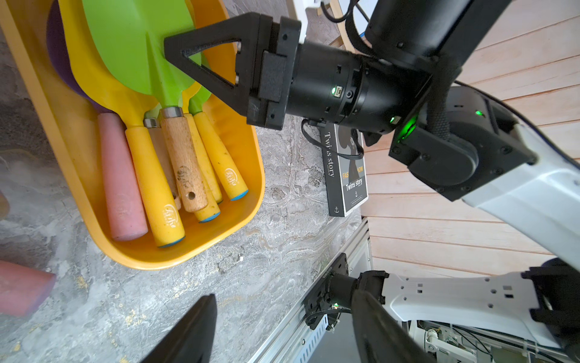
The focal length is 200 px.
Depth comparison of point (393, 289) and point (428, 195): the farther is point (428, 195).
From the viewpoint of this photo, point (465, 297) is 294 millimetres away.
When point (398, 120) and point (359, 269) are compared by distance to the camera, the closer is point (398, 120).
